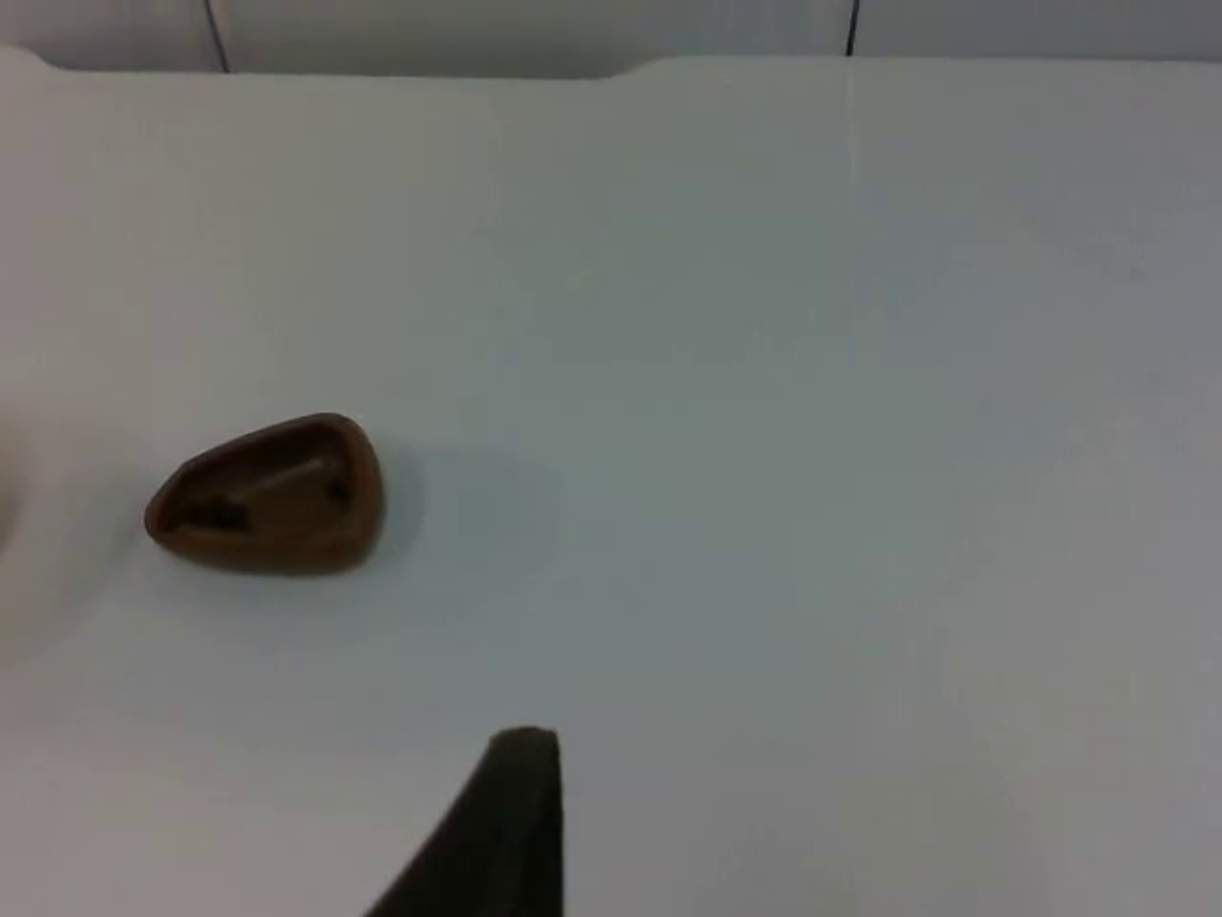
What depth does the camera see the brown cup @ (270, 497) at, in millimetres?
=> It's roughly 491 millimetres from the lens.
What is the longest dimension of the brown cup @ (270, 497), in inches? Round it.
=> Looks like 4 inches.
